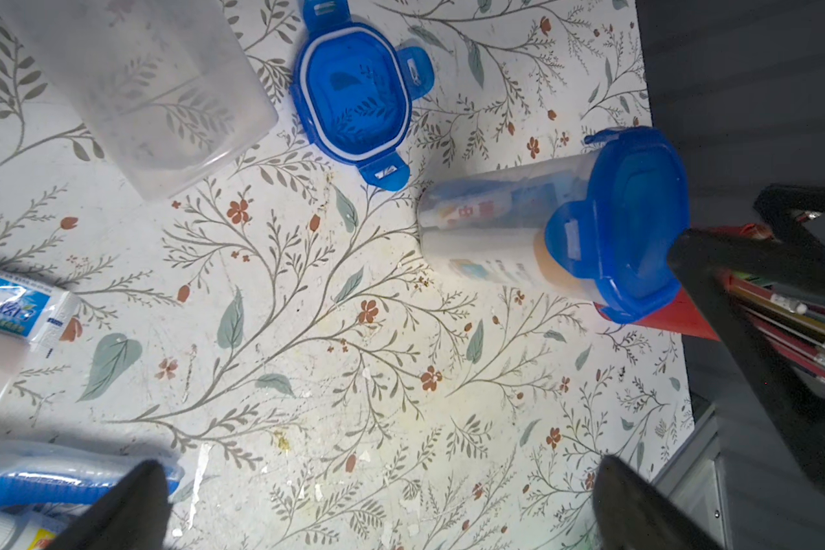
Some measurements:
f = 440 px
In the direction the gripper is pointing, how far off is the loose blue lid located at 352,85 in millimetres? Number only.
235

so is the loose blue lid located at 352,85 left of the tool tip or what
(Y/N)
Y

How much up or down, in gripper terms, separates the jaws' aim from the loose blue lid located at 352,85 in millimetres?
up 39

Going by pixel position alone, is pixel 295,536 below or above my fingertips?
below

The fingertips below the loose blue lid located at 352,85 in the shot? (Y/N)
Y

